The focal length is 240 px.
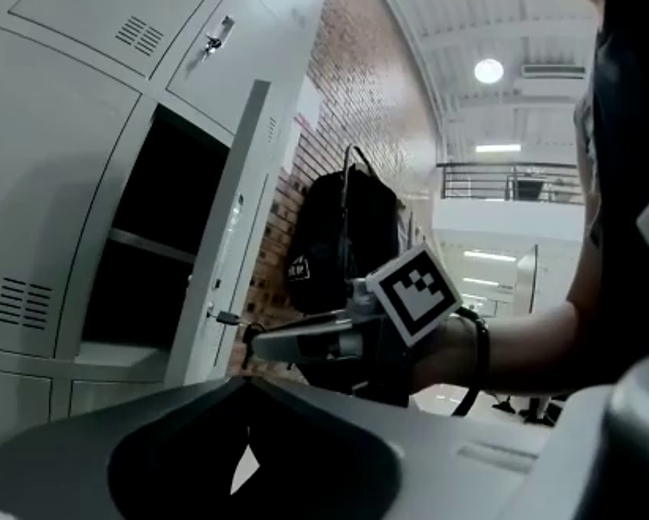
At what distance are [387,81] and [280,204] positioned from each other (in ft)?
7.638

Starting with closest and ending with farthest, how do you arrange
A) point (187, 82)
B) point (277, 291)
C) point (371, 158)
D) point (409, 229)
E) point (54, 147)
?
point (54, 147)
point (187, 82)
point (277, 291)
point (409, 229)
point (371, 158)

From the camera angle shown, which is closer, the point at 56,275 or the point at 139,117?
the point at 56,275

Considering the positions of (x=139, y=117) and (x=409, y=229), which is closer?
(x=139, y=117)

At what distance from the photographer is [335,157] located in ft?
5.068

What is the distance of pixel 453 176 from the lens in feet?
15.009

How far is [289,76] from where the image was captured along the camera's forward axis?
1.731 feet

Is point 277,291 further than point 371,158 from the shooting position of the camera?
No

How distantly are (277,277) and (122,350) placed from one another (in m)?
0.904

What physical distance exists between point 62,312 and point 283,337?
0.977ft

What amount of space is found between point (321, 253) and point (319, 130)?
0.826 m

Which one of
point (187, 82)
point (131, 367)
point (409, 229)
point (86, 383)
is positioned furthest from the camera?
point (409, 229)

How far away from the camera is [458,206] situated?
14.568 feet

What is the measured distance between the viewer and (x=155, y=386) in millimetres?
302

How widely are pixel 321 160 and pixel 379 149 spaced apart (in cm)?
102.8

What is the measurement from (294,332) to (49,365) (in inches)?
13.34

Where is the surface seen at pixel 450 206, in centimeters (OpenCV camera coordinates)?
(242.9, -100.5, 449.9)

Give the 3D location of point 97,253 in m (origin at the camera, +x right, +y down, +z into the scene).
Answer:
(-0.300, -0.011, 0.226)

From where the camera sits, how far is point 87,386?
208 mm

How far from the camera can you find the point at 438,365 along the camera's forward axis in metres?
0.222

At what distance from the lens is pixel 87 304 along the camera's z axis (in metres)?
0.218

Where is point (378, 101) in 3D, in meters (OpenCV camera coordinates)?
(0.584, -1.513, 2.145)

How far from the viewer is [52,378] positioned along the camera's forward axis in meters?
0.166
